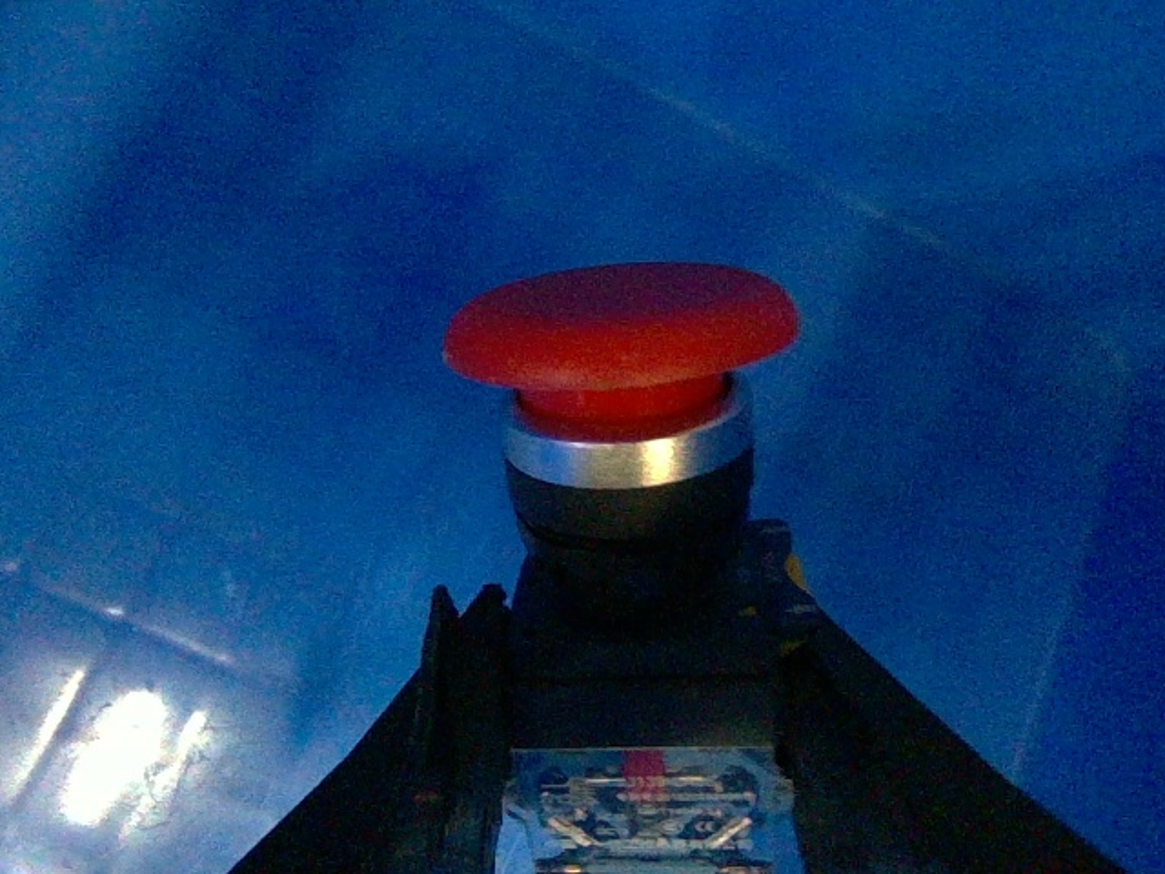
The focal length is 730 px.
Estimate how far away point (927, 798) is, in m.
0.064
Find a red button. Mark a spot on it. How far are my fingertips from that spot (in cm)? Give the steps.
Where the fingertips would meet: at (639, 608), depth ≈ 10.0 cm
Red button: at (621, 341), depth ≈ 6.9 cm
Forward = object depth - fingertip depth = 6.9 - 10.0 = -3.1 cm
Right of the fingertips ≈ -0.4 cm
Down from the fingertips ≈ -3.2 cm
Distance = √(forward² + right² + down²) = √((-3.1)² + (-0.4)² + (-3.2)²) = 4.5 cm
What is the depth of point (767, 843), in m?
0.089
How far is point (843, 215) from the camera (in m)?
0.197
